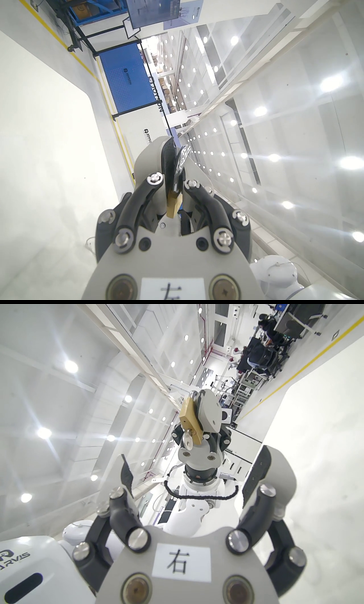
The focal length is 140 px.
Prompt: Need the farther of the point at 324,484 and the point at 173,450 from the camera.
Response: point at 173,450

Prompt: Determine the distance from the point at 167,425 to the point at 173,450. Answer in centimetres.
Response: 137

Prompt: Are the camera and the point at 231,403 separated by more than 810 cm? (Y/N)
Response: N

